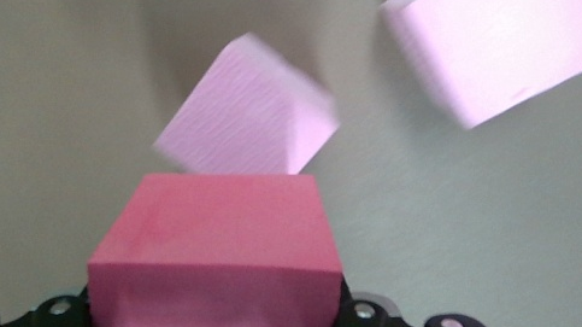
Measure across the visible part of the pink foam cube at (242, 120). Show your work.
Physical size: about 6.0 cm
Endpoints: (196, 86), (304, 167)
Size in pixels = sqrt((304 - 196)^2 + (167 - 86)^2) = 135 px
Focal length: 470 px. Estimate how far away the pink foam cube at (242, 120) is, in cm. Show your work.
Depth = focal length * physical size / size in pixels = 470 * 6.0 / 135 = 20.9 cm
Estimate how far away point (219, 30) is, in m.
0.261
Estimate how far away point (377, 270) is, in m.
0.284
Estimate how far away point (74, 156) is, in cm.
29.0
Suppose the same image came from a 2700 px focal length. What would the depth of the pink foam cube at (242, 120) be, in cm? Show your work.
Depth = focal length * physical size / size in pixels = 2700 * 6.0 / 135 = 120.0 cm
